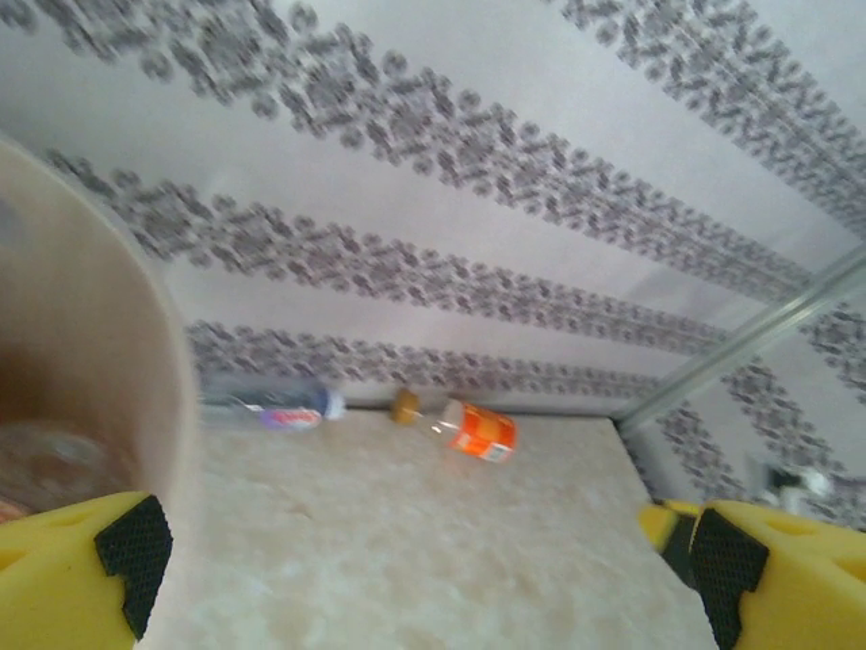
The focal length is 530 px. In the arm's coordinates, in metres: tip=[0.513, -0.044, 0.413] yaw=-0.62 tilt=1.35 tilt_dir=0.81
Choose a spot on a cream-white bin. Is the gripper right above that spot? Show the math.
Cream-white bin: pixel (95, 366)
Going straight down, the gripper lands: below the picture
Error right in the picture ≈ -0.082 m
Error up in the picture ≈ 0.121 m
Picture right, in the arm's axes = (cos(yaw), sin(yaw)) = (cos(-0.62), sin(-0.62)) = (0.814, -0.581)
Picture up, in the arm's axes = (-sin(yaw), cos(yaw)) = (0.581, 0.814)
Move = error right × picture right + error up × picture up = -0.082 × (0.814, -0.581) + 0.121 × (0.581, 0.814) = (0.004, 0.146) m
New position = tip + move = (0.513, -0.044) + (0.004, 0.146) = (0.517, 0.102) m
Distance to move = √(0.004² + 0.146²) = 0.146 m
Lined up (within 0.02 m)? 0.146 ≥ 0.02, so no
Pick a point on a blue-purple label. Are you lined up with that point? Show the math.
Blue-purple label: pixel (278, 406)
Going straight down, the gripper lands: below the picture
Error right in the picture ≈ 0.047 m
Error up in the picture ≈ 0.287 m
Picture right, in the arm's axes = (cos(yaw), sin(yaw)) = (cos(-0.62), sin(-0.62)) = (0.814, -0.581)
Picture up, in the arm's axes = (-sin(yaw), cos(yaw)) = (0.581, 0.814)
Move = error right × picture right + error up × picture up = 0.047 × (0.814, -0.581) + 0.287 × (0.581, 0.814) = (0.205, 0.206) m
New position = tip + move = (0.513, -0.044) + (0.205, 0.206) = (0.718, 0.162) m
Distance to move = √(0.205² + 0.206²) = 0.291 m
Lined up (within 0.02 m)? 0.291 ≥ 0.02, so no
